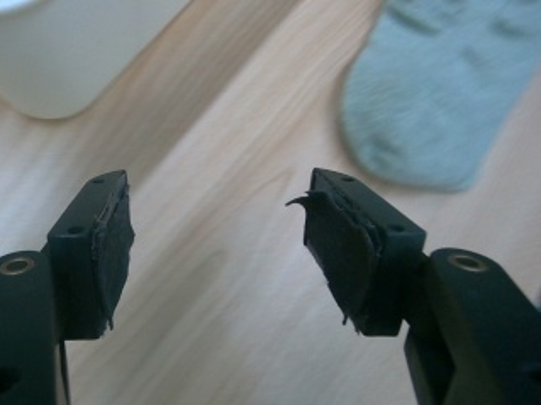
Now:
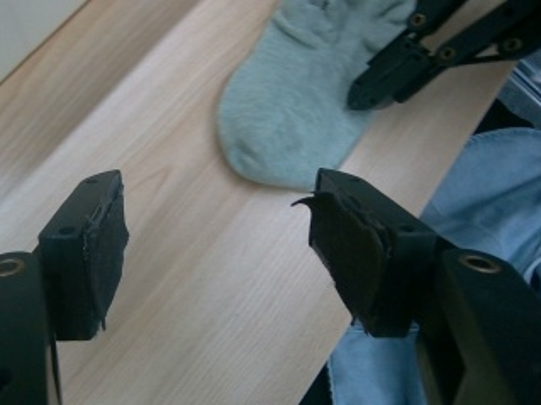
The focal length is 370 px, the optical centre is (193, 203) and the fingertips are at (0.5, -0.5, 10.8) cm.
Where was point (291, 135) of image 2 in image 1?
[433, 126]
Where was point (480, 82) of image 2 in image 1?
out of view
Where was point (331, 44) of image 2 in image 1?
[459, 26]
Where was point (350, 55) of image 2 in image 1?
[482, 35]
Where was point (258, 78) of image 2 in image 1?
[384, 68]
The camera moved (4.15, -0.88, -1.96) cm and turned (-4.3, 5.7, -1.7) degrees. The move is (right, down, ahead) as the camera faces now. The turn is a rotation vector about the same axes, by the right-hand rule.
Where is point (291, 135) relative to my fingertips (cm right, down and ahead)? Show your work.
Match in image 1: (433, 126)
Lens distortion: small
With the camera's turn undone = (433, 126) rotated by (4.3, -5.7, 1.7) degrees = (390, 108)
Disparity in x = 390 - 291 = 99 px
Pixels from centre = 390 - 193 = 197 px
Depth = (focal length * move right - pixels from centre * move ahead) / disparity = (370 * 4.15 - 197 * (-1.96)) / 99 = (1535.5 - (-386.12)) / 99 = 1921.62 / 99 = 19.4 cm
Right of the camera = (x - centre x) * depth / focal length = (291 - 193) * 19.4 / 370 = 5.1 cm
Down from the camera = (y - centre y) * depth / focal length = (135 - 203) * 19.4 / 370 = -3.6 cm
From the fingertips = (right, down, depth) - fingertips = (5.1, -3.6, 19.4) - (0.5, -0.5, 10.8) = (4.6, -3.1, 8.6) cm
Would closing now pinch that exact spot? no
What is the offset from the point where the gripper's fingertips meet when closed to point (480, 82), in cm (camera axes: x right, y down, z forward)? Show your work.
Match in image 1: out of view, so can't triangulate
Depth by eye ~ 23.4 cm
Right of the camera ~ 18.4 cm
Down from the camera ~ -7.8 cm
From the fingertips = (right, down, depth) - fingertips = (18.4, -7.8, 23.4) - (0.5, -0.5, 10.8) = (17.9, -7.3, 12.6) cm
Would closing now pinch that exact spot? no
